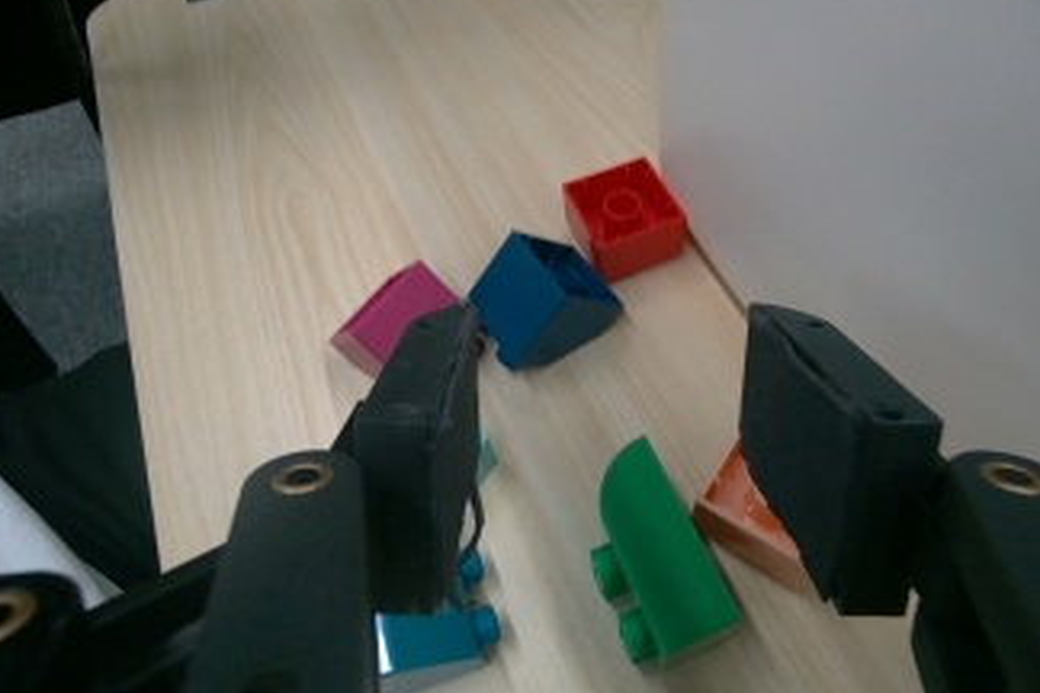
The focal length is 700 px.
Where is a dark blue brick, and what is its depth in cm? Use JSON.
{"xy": [547, 299], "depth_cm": 20.7}
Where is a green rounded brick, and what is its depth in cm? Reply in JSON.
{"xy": [659, 550], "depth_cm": 16.0}
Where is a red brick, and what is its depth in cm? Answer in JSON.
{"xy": [627, 216], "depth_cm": 23.1}
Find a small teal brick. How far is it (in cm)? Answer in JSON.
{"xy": [428, 636], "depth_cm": 16.1}
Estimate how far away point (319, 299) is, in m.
0.249
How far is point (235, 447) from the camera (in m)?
0.219
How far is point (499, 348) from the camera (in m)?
0.219
